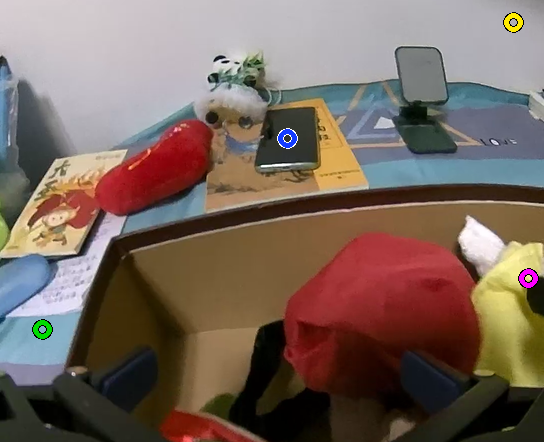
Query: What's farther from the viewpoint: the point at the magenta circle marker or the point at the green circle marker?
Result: the point at the green circle marker
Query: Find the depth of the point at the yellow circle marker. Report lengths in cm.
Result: roughly 45.1 centimeters
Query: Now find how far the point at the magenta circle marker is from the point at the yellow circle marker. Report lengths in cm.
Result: roughly 52.8 centimeters
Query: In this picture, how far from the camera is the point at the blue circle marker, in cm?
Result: roughly 46.6 centimeters
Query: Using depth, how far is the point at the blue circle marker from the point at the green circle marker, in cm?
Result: roughly 36.0 centimeters
